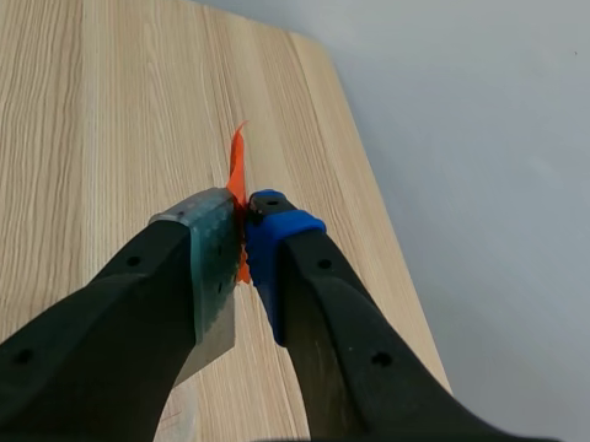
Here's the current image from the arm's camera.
The distance from the camera to the point at (90, 147) is 19.0 inches.
In this image, the point at (523, 361) is behind the point at (95, 127) by roughly 26.2 inches.
The real-world distance between the point at (36, 190) and the point at (95, 127) is approximately 3.9 inches.
The depth of the point at (430, 106) is 32.0 inches.
In the comparison between the point at (553, 221) and the point at (36, 190), the closer to the camera is the point at (36, 190).
From the lens, the point at (216, 156) is about 22.0 inches away.
